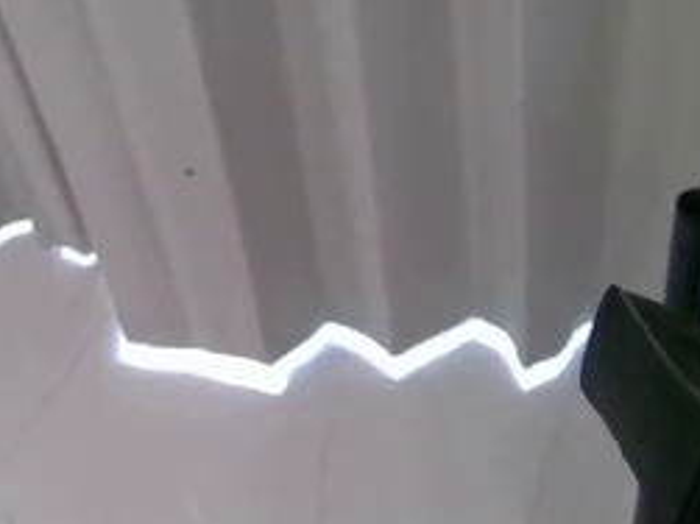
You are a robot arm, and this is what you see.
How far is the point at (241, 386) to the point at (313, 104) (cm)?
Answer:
44 cm
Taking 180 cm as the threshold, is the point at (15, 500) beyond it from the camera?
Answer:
no
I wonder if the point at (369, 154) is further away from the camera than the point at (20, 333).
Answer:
no
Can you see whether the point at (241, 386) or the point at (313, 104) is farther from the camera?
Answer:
the point at (241, 386)
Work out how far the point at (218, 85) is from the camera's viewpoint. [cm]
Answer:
112 cm
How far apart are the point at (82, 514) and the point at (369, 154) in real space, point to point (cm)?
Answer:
63 cm
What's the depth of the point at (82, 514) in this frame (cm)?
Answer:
122 cm
